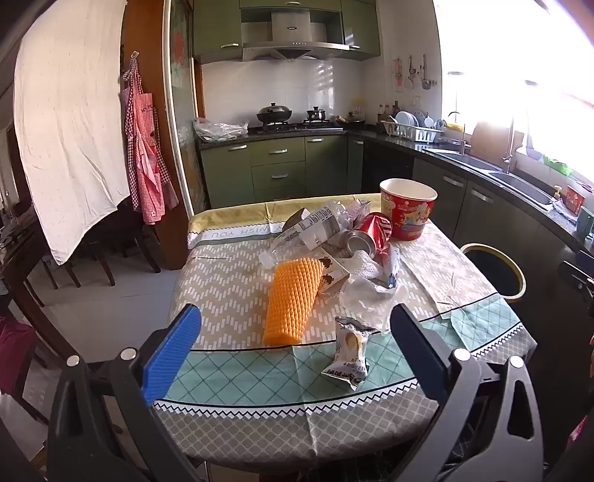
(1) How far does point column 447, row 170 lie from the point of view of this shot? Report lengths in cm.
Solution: 88.5 cm
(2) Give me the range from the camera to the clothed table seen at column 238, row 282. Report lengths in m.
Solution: 0.396 m
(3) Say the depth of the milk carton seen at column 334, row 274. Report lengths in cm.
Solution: 35.6 cm
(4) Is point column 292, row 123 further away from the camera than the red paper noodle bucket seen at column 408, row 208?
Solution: Yep
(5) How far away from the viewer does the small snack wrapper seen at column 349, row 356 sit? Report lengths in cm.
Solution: 23.4 cm
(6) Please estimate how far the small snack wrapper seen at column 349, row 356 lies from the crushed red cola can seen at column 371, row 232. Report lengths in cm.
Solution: 23.6 cm
